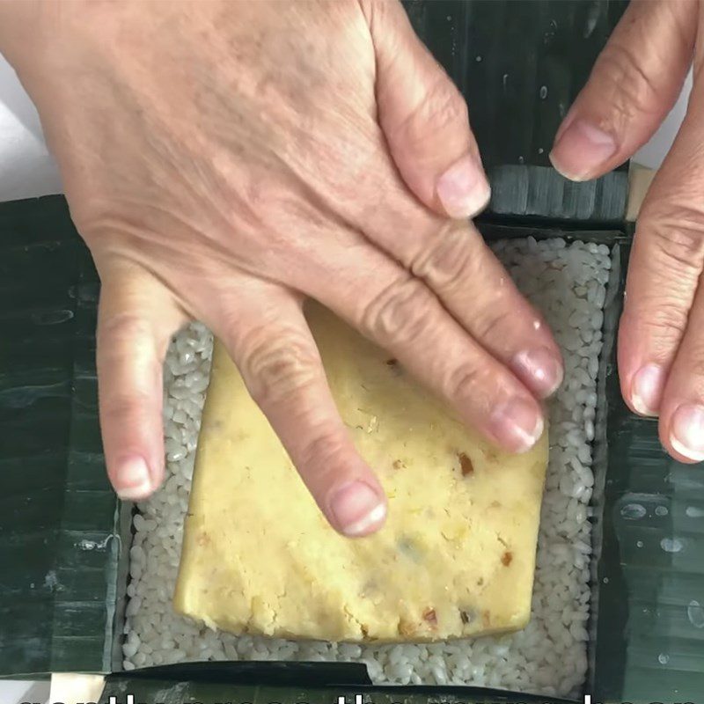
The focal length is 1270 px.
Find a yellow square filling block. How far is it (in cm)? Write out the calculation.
Position in the image: (385, 570)
Endpoints: (190, 499), (536, 533)
Size in pixels = √((536 - 190)² + (533 - 499)²) = 348 px
Actual size ≈ 8.8 cm
Depth = focal length · actual size / size in pixels = 1270 · 8.8 / 348 = 32.1 cm
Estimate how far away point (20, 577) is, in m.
0.337
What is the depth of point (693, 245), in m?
0.280
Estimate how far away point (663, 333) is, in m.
0.280
